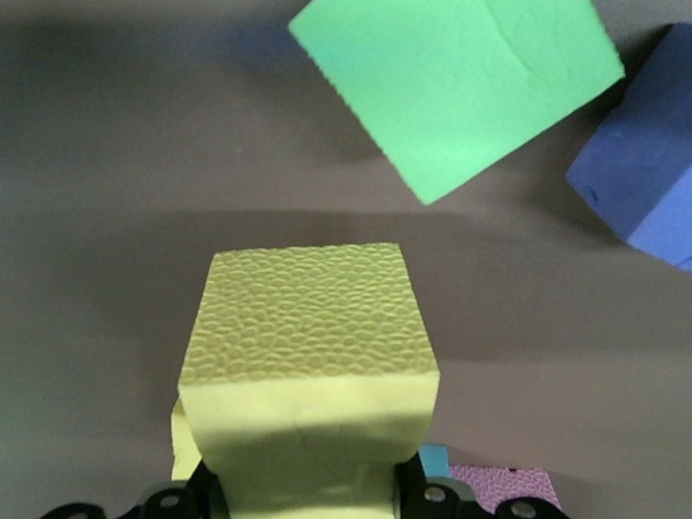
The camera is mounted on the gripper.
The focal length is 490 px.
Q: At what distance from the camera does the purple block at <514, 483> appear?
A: 0.274 meters.
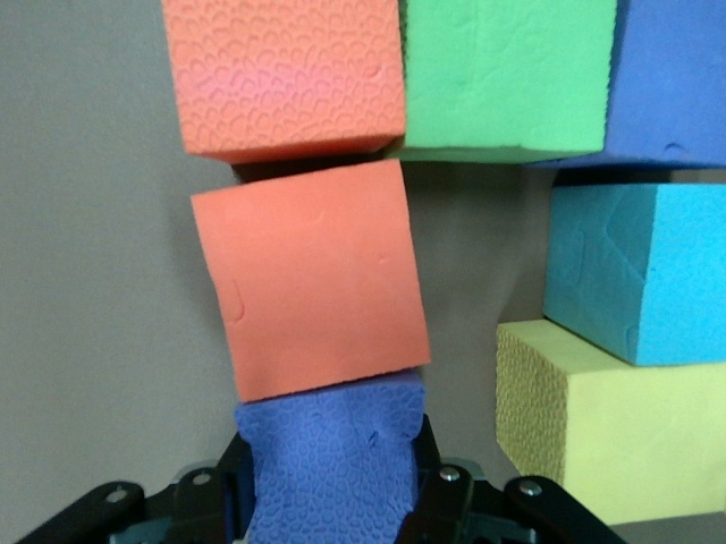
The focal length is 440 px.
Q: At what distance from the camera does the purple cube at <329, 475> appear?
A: 0.131 meters.
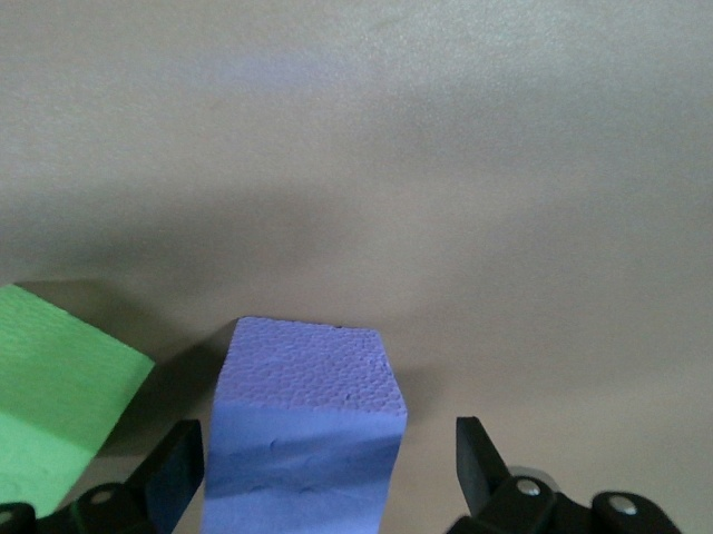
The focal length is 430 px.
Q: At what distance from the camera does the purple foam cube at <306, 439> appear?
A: 0.128 meters.
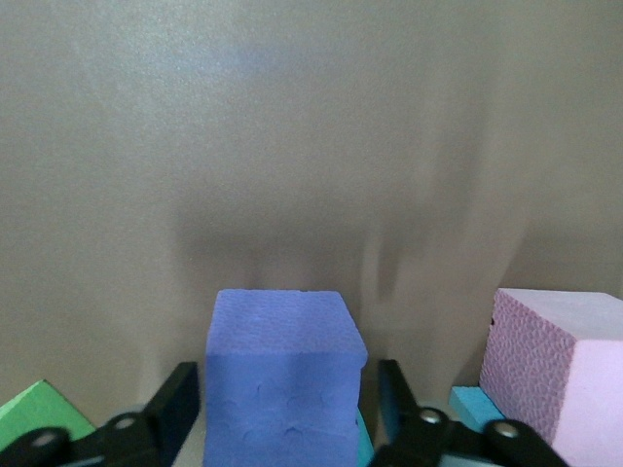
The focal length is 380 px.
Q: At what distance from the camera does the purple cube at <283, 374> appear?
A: 0.127 meters.
